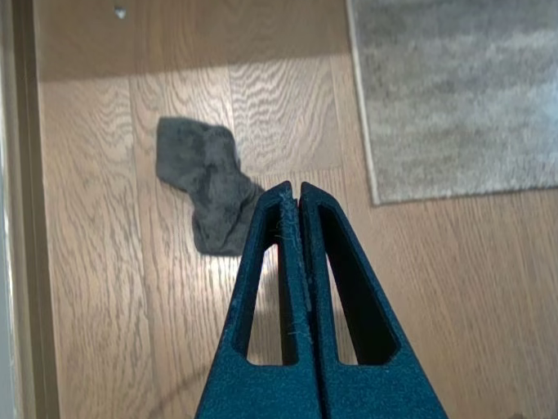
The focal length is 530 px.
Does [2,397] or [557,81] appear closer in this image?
[2,397]

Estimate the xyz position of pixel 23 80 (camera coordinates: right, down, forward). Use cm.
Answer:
(-30.9, -15.5, 63.3)

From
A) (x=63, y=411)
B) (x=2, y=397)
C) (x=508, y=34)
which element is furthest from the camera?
(x=508, y=34)

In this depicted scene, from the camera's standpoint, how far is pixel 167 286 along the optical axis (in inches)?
25.23

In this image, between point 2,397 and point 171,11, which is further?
point 171,11

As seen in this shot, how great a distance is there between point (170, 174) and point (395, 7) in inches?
13.61

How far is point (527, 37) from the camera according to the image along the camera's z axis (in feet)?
2.219

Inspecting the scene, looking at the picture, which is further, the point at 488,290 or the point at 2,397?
the point at 488,290

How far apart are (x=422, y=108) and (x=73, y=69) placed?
1.432ft

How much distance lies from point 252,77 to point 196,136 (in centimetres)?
12.4

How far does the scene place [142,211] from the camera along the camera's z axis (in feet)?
2.130

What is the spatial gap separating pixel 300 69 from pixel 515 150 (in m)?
0.279

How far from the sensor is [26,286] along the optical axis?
0.576 metres

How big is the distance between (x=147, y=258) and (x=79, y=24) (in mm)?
310

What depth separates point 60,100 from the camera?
66.1 centimetres

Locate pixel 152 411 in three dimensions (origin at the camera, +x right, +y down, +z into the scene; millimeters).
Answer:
(-153, 243, 624)

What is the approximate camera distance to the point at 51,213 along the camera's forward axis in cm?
64.5

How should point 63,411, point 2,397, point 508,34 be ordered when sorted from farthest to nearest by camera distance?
1. point 508,34
2. point 63,411
3. point 2,397

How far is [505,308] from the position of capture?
649mm

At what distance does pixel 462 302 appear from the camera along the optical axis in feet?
2.127

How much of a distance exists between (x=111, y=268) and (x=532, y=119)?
1.778 ft

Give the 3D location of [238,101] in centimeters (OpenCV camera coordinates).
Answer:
(-5.2, -13.2, 66.7)

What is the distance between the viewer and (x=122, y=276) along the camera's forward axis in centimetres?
64.0
